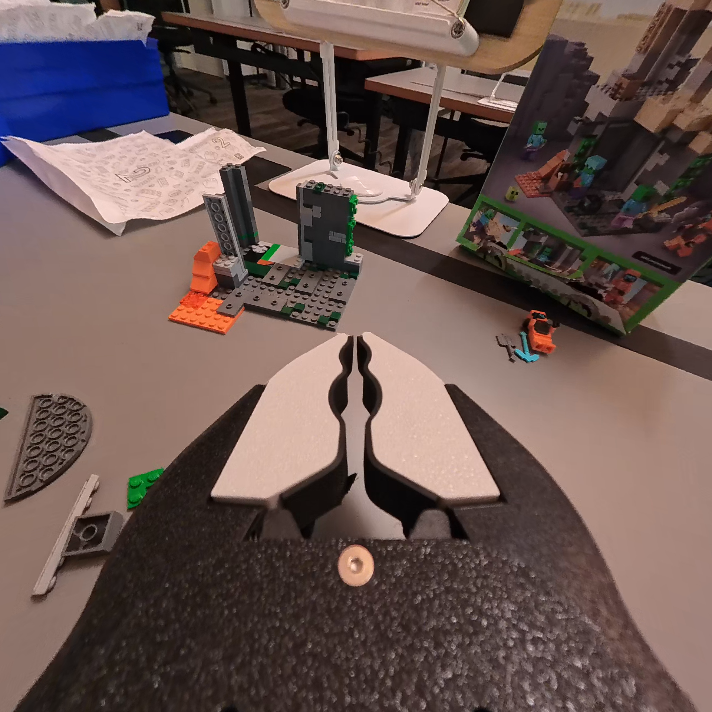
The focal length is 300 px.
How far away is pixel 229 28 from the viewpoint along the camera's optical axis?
4.725 ft

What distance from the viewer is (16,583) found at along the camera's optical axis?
0.426 ft

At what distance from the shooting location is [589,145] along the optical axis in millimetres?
241

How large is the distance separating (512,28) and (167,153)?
1.412 ft

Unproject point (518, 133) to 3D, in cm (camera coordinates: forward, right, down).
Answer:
(27.1, 14.8, -20.2)

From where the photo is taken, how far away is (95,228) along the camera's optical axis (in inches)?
12.26

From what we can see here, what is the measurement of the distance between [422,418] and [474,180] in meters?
2.42

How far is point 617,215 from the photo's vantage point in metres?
0.24

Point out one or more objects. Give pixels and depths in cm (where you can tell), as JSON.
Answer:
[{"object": "dark half-round plate", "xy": [48, 443], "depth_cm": 16.5}, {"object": "blue bin", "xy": [77, 85], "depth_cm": 44.3}, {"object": "block", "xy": [77, 535], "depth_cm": 14.1}, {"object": "green plate", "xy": [140, 487]}]

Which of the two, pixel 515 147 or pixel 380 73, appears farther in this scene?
pixel 380 73

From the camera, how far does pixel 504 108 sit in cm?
114.3

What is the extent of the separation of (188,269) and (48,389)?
0.469ft

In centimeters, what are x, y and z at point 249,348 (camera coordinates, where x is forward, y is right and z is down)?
(22.8, -8.1, -0.6)

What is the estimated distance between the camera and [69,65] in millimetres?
426

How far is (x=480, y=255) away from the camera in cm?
34.1

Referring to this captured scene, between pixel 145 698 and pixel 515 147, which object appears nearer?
pixel 145 698

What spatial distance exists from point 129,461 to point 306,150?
2.67 meters

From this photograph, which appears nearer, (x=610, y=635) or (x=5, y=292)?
(x=610, y=635)
